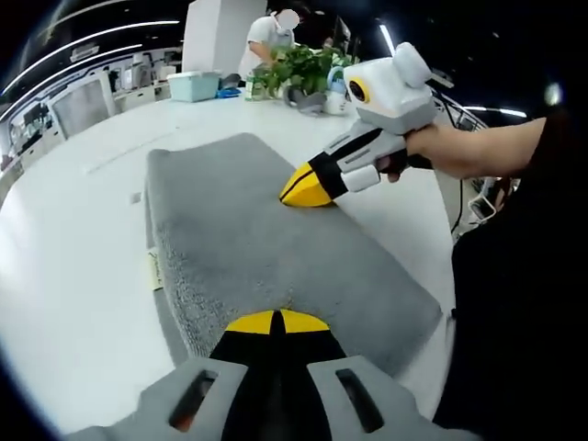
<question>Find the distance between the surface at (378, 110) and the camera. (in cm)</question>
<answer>About 13.2 cm.</answer>
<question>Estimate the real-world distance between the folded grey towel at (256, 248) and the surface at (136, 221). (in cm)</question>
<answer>I'd say 13.4 cm.</answer>
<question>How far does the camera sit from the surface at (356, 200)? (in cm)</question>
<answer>That's 24.0 cm.</answer>
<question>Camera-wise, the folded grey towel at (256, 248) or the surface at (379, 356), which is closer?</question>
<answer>The surface at (379, 356) is closest.</answer>
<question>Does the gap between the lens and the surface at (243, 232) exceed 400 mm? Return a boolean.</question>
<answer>False</answer>
